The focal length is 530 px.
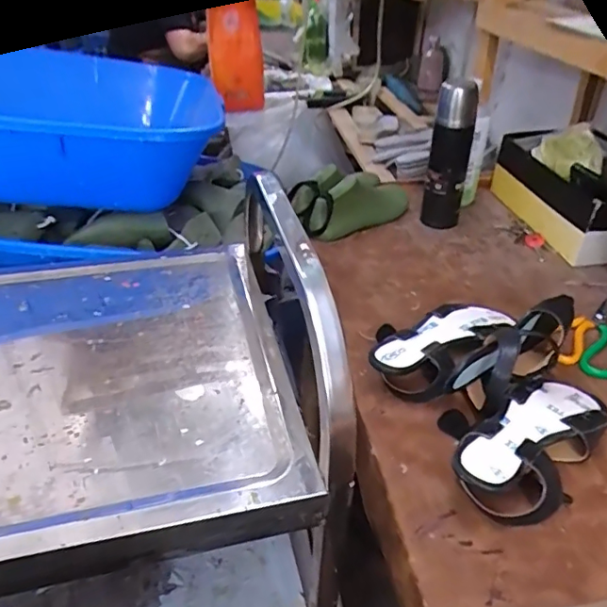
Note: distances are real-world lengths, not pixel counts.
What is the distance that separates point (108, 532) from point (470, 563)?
0.991 ft

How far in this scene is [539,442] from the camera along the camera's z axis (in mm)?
500

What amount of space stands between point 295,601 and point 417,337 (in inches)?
14.08

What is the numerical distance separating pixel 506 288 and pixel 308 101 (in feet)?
3.973

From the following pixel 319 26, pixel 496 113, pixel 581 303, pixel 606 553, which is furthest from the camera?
pixel 319 26

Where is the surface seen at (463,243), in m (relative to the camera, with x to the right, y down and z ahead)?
(0.284, -0.106, 0.943)

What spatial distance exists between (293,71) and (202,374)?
74.47 inches

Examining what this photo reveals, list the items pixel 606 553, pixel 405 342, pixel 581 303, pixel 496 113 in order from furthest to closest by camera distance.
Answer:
1. pixel 496 113
2. pixel 581 303
3. pixel 405 342
4. pixel 606 553

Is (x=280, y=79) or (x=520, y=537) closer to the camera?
(x=520, y=537)

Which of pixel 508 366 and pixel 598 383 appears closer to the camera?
pixel 508 366

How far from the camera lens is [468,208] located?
1033mm

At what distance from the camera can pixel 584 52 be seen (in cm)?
65.6

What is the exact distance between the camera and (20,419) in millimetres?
535

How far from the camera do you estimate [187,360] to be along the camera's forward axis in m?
0.610

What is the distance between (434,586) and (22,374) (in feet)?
1.555

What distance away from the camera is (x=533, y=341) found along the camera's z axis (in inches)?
26.43

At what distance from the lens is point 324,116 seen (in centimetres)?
186.6

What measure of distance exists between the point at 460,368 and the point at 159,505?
0.312 m

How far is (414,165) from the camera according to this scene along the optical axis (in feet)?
3.998

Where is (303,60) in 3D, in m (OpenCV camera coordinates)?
(0.002, -0.955, 2.087)

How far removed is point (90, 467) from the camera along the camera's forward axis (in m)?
0.484

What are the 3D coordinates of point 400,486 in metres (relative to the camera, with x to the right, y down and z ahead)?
(0.093, 0.176, 0.509)

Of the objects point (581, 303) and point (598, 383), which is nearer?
point (598, 383)
